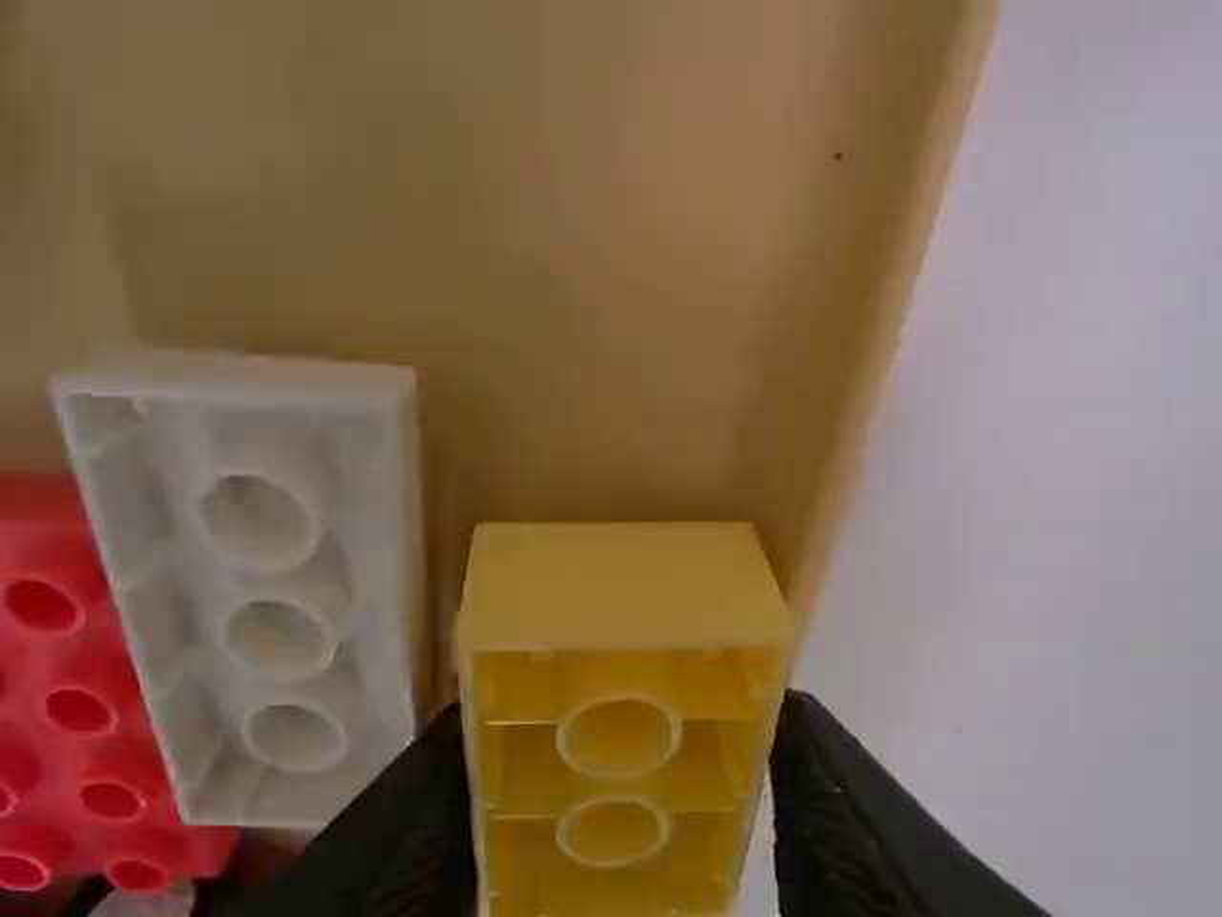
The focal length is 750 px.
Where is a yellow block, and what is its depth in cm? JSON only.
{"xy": [631, 591], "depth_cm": 7.3}
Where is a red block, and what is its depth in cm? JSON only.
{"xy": [75, 660], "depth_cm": 8.6}
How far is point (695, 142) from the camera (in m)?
0.070
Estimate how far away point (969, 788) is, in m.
0.119
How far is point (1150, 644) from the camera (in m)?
0.104
